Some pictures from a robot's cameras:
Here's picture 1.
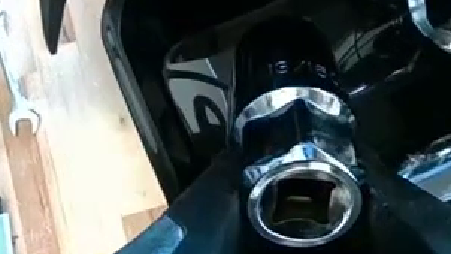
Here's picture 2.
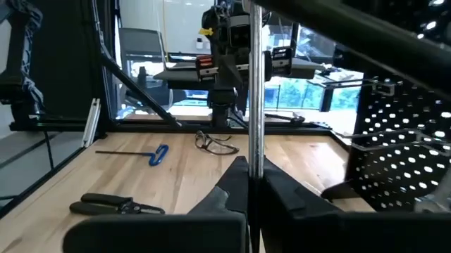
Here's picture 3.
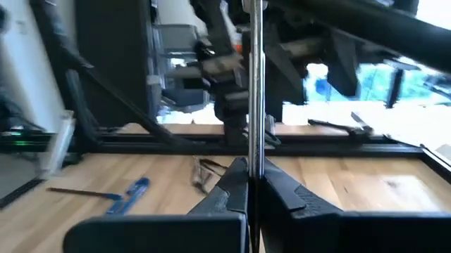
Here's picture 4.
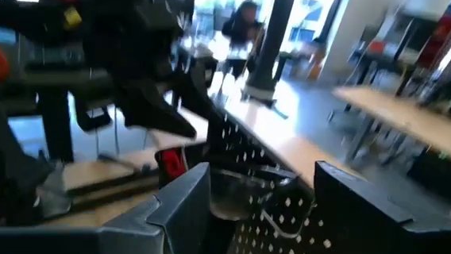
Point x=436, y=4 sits 105 inches from the camera.
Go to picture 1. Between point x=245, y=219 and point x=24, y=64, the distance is 18 inches.
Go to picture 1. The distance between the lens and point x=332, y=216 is 3 inches.
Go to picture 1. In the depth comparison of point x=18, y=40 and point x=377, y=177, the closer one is point x=377, y=177.
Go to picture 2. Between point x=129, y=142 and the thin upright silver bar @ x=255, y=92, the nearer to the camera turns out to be the thin upright silver bar @ x=255, y=92.
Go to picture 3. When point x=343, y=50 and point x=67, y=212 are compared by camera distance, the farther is point x=67, y=212.
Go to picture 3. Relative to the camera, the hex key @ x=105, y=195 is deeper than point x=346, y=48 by 9 inches.
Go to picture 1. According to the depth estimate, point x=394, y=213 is 3 inches from the camera.
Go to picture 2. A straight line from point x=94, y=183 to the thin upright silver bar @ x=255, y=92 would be 19 inches long.
